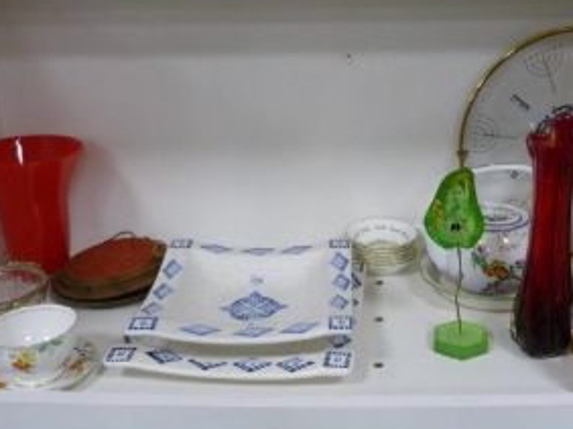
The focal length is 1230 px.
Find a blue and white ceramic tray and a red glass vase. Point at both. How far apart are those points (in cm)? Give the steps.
Blue and white ceramic tray: pixel (238, 362), depth ≈ 129.4 cm
Red glass vase: pixel (549, 240), depth ≈ 128.9 cm
Offset in the image plane ≈ 34.9 cm
Depth offset = 129.4 − 128.9 = 0.5 cm
Total distance = √(offset in the image plane² + depth offset²) = √(34.9² + 0.5²) = 34.9 cm
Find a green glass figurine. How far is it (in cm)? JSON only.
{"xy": [458, 234], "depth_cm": 134.4}
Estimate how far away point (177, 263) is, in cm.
144.8
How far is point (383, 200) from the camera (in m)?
1.553
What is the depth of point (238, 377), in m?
1.266
